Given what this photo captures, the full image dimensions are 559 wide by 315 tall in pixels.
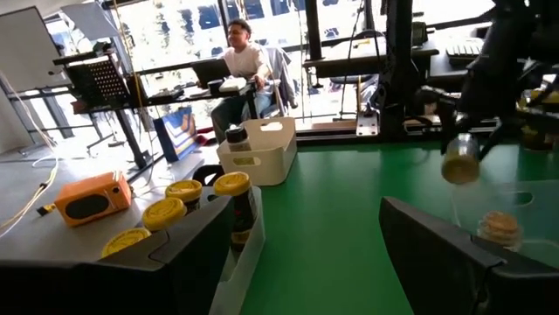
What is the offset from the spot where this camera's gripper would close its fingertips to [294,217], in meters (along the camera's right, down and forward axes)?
(0.010, 0.075, 0.356)

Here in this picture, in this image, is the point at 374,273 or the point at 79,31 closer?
the point at 374,273

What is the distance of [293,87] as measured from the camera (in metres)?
2.816

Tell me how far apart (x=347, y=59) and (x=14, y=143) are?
16.660 ft

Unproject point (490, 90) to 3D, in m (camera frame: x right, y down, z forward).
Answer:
(0.277, -0.093, 0.373)

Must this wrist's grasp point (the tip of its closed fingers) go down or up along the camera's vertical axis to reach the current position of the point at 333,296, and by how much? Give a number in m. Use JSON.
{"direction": "down", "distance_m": 0.138}

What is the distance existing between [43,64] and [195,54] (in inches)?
72.67

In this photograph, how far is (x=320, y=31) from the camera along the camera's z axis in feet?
3.373

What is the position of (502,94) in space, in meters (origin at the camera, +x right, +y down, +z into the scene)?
(0.289, -0.087, 0.367)

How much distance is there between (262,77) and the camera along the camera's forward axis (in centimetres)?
223.9

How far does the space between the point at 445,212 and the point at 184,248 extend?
0.447m

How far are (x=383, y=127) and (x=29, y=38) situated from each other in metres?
4.285

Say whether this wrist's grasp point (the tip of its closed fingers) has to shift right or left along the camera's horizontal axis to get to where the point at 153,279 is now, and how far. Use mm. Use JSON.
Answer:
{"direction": "left", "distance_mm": 35}

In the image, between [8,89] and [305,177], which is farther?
[8,89]

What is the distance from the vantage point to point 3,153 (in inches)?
159.05

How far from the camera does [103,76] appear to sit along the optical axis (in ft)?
6.954

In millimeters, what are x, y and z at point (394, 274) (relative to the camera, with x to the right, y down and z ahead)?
(135, 137, 339)

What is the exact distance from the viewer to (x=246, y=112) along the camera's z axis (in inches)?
91.90

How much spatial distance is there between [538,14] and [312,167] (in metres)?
0.410

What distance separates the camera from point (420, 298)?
0.265ft

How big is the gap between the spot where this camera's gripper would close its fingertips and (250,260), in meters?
0.276

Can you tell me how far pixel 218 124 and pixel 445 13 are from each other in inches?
94.88

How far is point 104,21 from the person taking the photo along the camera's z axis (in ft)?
9.629

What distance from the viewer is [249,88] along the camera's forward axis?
2.022 meters

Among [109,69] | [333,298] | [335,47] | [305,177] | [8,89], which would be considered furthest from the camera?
[8,89]

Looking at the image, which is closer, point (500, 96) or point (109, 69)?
point (500, 96)

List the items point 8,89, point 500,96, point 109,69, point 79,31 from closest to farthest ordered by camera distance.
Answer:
point 500,96
point 109,69
point 79,31
point 8,89
